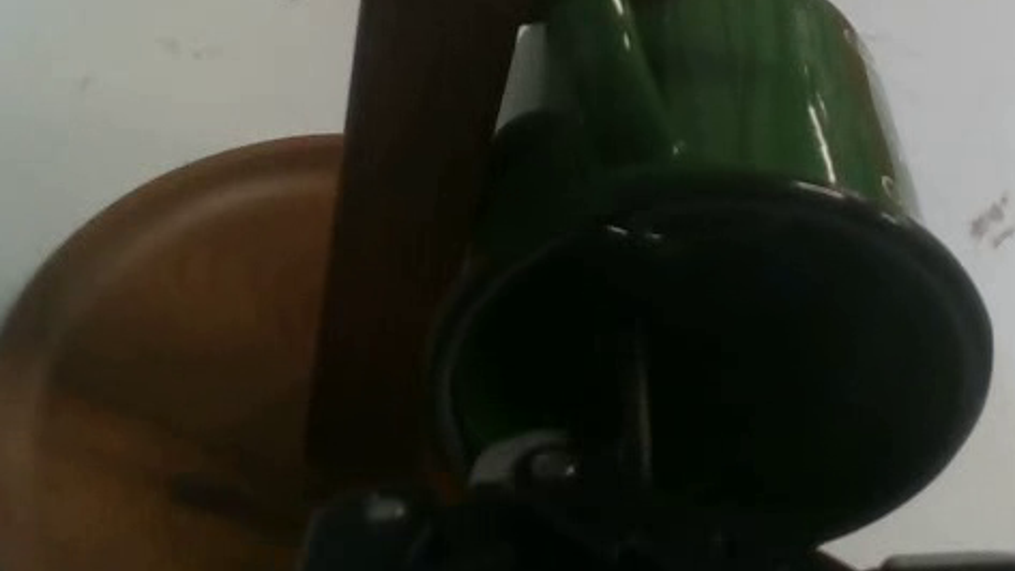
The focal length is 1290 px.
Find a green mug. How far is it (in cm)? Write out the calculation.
Position in the image: (702, 192)
Opposite edges: (490, 165), (980, 300)
Apparent span = sqrt((980 - 490)^2 + (300 - 165)^2) = 508 px
True span ≈ 8.1 cm
Distance = focal length * true span / apparent span = 1290 * 8.1 / 508 = 20.6 cm
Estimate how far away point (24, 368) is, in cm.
26.2
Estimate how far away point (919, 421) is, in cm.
21.7
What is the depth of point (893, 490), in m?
0.22
